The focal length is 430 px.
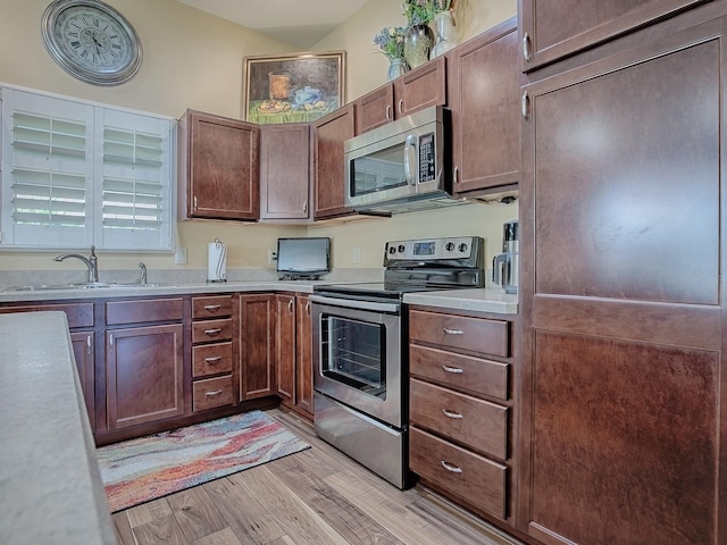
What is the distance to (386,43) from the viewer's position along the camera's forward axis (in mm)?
2639

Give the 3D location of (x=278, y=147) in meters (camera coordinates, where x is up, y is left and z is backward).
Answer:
(0.93, 0.63, -3.18)

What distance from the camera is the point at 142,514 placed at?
5.87 ft

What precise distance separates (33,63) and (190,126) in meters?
0.95

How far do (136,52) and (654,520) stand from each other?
12.2 ft

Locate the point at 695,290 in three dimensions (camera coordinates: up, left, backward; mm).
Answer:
(-45, -858, -1103)

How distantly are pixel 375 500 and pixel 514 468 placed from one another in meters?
0.66

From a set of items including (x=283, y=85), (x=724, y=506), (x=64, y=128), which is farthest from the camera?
(x=283, y=85)

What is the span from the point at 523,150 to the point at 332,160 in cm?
165

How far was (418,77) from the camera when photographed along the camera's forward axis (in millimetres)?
2281

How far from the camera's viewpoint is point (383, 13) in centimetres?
305

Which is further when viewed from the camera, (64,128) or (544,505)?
(64,128)

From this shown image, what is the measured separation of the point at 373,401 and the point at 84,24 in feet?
9.98

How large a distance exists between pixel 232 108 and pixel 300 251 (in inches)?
49.7

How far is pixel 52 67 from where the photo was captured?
8.90ft

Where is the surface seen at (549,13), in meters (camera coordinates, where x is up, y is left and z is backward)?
(0.86, -0.62, -1.42)

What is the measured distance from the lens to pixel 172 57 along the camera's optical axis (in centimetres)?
315

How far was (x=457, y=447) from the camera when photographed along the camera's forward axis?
1.73 meters

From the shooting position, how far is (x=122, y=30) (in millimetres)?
2934

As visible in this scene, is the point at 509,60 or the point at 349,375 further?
the point at 349,375

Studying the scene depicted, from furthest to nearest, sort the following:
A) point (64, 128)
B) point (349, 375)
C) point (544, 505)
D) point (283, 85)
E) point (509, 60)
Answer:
1. point (283, 85)
2. point (64, 128)
3. point (349, 375)
4. point (509, 60)
5. point (544, 505)

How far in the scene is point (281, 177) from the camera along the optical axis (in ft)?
10.4

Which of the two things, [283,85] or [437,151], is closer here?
[437,151]
